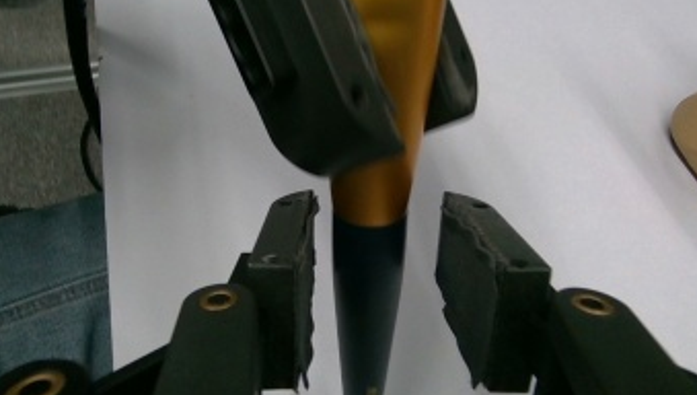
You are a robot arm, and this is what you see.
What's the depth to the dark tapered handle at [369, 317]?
Around 10.2cm.
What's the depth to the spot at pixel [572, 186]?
Around 22.7cm.
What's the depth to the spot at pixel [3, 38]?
Around 95.1cm.
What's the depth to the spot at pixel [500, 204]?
Around 21.8cm.
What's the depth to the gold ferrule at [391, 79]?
Around 8.9cm.
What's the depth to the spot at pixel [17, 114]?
Around 85.1cm.
